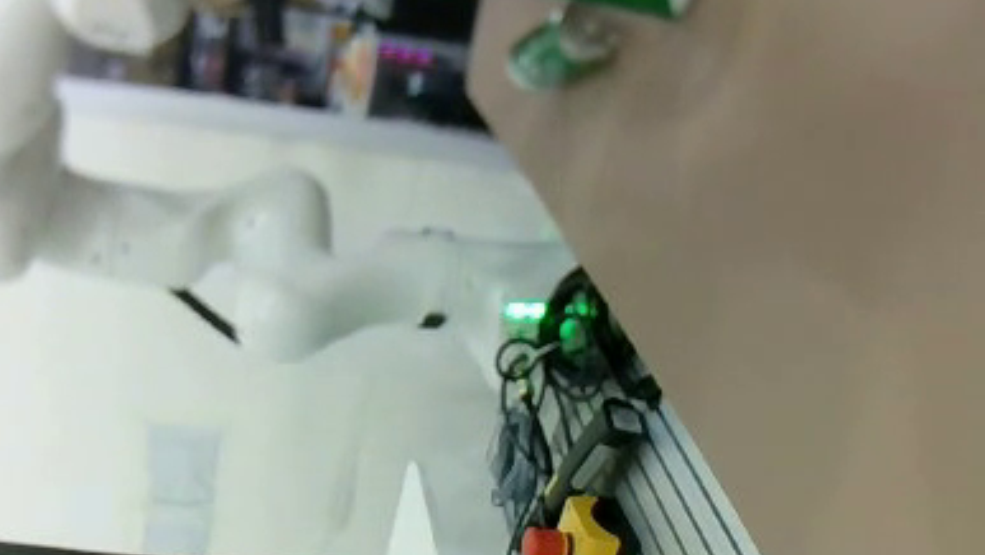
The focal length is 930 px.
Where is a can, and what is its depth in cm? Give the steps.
Location: (571, 44)
Edge pixels: (540, 23), (580, 79)
Span in pixels = sqrt((580 - 540)**2 + (79 - 23)**2) = 69 px
True span ~ 5.8 cm
Depth = focal length * true span / span in pixels = 930 * 5.8 / 69 = 78.2 cm
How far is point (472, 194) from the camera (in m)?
2.10
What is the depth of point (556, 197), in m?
0.80
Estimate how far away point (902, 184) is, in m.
0.36
